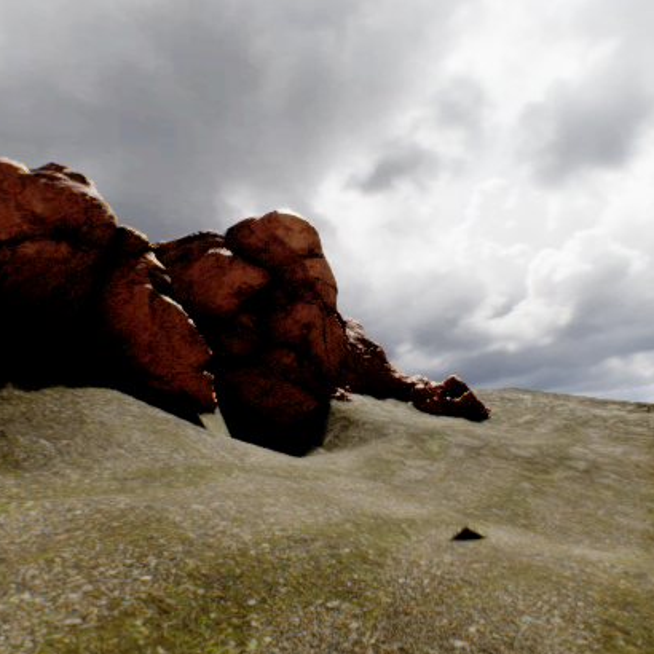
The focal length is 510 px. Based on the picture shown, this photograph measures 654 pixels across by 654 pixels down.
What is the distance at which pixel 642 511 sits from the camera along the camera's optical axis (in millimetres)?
11878

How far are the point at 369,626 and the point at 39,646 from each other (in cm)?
251

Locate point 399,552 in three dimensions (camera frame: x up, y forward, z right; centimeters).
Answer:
(-264, 586, 87)

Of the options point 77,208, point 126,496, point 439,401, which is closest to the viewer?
point 126,496

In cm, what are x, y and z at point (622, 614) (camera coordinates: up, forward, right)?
(-314, 521, 322)

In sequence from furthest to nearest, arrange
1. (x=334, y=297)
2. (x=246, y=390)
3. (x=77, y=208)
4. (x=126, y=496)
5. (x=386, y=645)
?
1. (x=334, y=297)
2. (x=246, y=390)
3. (x=77, y=208)
4. (x=126, y=496)
5. (x=386, y=645)

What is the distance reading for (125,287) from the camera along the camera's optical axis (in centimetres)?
1238

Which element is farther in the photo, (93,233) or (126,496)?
(93,233)

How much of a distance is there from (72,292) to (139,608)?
30.1ft

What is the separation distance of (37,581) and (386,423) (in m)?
13.1

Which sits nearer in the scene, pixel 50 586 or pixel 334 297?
pixel 50 586

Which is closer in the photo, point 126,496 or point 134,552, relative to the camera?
point 134,552

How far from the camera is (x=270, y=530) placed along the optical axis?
586 cm

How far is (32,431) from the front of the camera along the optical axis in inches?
319

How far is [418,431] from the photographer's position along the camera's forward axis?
16.1 metres

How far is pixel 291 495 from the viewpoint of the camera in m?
7.52

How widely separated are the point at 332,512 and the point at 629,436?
53.5 feet

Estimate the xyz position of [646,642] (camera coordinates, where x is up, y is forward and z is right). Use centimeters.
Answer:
(-318, 480, 323)

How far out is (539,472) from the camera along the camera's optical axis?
544 inches

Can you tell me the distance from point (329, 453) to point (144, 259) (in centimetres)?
713

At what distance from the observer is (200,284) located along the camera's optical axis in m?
20.2

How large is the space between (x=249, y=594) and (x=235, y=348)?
14578 millimetres

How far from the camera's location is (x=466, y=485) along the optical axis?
11906 mm
